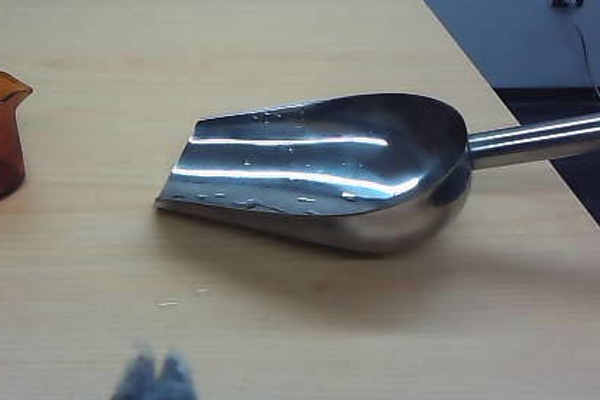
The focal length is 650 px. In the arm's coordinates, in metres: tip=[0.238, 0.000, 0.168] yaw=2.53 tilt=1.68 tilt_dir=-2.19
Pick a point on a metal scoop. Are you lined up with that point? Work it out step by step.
Metal scoop: pixel (325, 169)
Where the gripper would land, going straight down: below the picture
Gap right in the picture ≈ 0.064 m
Gap up in the picture ≈ 0.255 m
Picture right, in the arm's axes = (cos(yaw), sin(yaw)) = (cos(2.53), sin(2.53)) = (-0.819, 0.574)
Picture up, in the arm's axes = (-sin(yaw), cos(yaw)) = (-0.574, -0.819)
Move = gap right * picture right + gap up * picture up = 0.064 * (-0.819, 0.574) + 0.255 * (-0.574, -0.819) = (-0.199, -0.172) m
Goal = tip + move = (0.238, 0.000) + (-0.199, -0.172) = (0.039, -0.172) m
Length of the move = sqrt((-0.199)^2 + (-0.172)^2) = 0.263 m
Lined up (within 0.02 m)? 0.263 >= 0.02, so no
